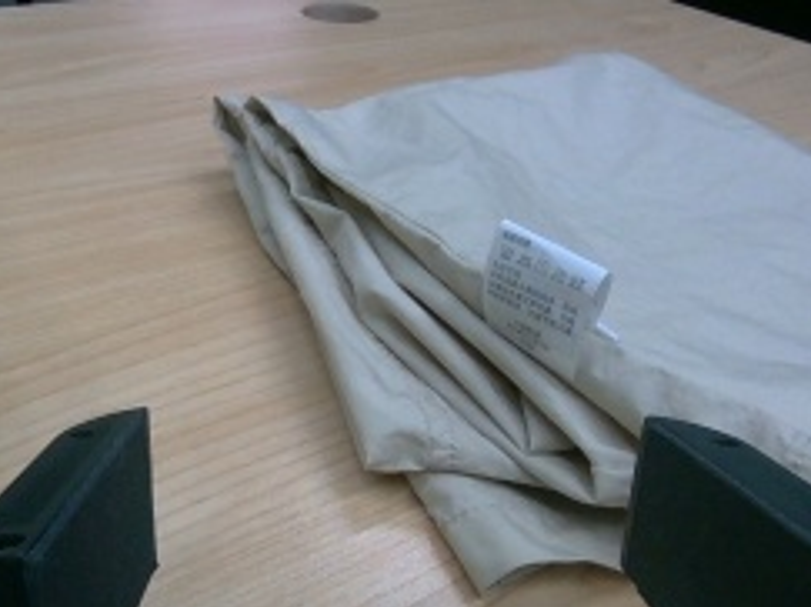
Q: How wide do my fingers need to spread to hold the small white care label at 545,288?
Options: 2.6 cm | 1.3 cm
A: 2.6 cm
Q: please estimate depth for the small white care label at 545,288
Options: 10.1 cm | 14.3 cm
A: 14.3 cm
